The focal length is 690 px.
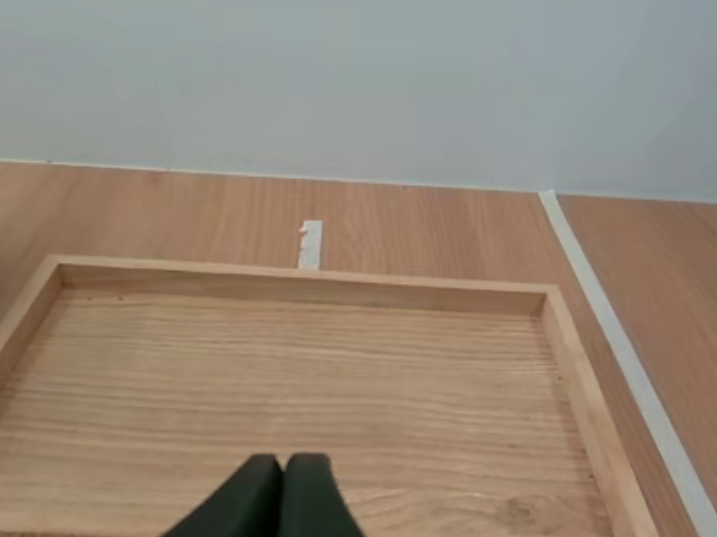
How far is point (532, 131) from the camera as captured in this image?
1.540 ft

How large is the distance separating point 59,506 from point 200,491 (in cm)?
4.9

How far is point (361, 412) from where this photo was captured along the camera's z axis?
29.0cm

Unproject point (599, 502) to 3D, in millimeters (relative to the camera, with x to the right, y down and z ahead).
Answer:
(93, 90, 258)

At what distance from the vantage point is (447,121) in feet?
1.526

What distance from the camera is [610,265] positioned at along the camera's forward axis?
417 mm

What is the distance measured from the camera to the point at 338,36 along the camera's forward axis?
17.07 inches

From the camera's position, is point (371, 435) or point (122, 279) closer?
point (371, 435)

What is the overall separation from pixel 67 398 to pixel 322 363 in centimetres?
11.0

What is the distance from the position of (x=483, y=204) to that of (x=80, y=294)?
0.265 meters

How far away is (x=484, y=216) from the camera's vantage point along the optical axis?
0.458m

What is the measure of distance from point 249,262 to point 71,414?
14.4 centimetres

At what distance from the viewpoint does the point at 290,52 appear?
0.439 meters

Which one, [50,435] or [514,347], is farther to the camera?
[514,347]

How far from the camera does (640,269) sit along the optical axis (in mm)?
417

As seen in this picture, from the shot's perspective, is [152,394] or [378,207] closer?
[152,394]

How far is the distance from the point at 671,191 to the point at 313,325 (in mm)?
308

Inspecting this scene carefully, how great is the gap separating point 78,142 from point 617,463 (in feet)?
1.302

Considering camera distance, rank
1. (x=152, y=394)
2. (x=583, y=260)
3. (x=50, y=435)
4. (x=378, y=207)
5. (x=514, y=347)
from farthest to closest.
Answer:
(x=378, y=207)
(x=583, y=260)
(x=514, y=347)
(x=152, y=394)
(x=50, y=435)

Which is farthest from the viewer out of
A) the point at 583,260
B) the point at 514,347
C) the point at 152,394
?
the point at 583,260

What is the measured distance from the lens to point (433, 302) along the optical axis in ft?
1.148

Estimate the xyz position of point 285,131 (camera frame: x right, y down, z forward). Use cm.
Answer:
(-5.0, -9.2, 46.9)

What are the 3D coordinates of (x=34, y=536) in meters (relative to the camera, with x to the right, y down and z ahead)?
(-0.104, 0.086, 0.215)
